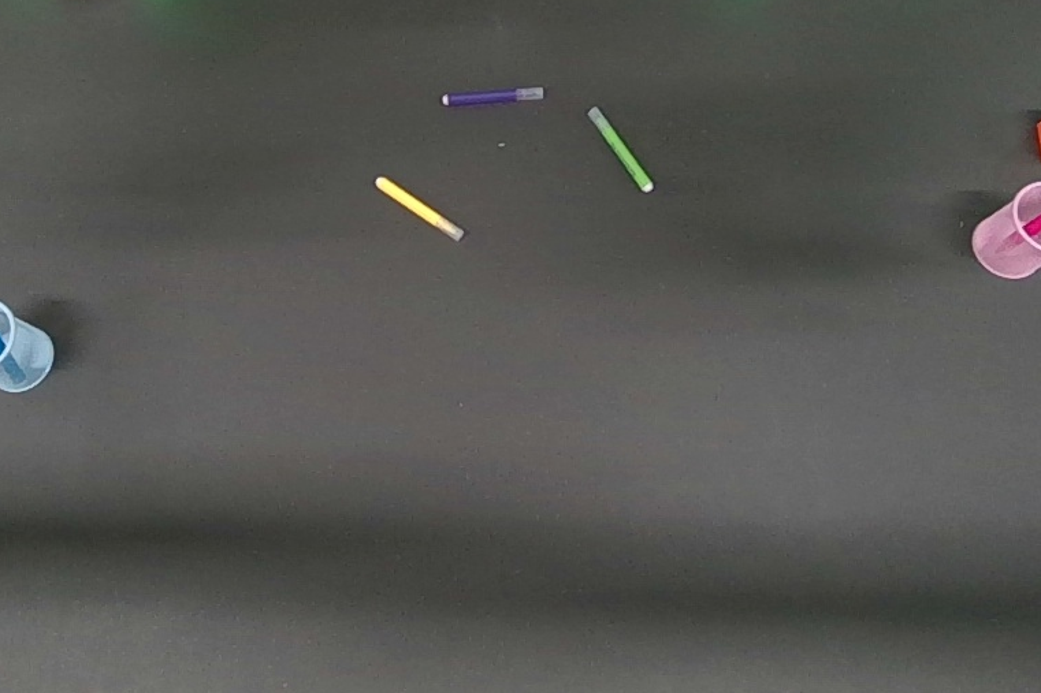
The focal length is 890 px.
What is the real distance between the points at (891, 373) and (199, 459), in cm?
80.5
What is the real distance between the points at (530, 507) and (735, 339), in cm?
31.2
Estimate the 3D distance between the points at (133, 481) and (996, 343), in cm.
101.1
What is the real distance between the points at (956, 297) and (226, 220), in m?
0.89
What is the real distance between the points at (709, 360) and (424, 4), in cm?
59.8
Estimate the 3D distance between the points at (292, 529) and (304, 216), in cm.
37.9
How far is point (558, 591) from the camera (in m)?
0.97
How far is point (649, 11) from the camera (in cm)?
121.8
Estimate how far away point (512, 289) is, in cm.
108.8
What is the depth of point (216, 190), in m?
1.15
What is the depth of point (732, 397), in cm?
103.0
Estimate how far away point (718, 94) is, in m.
1.17
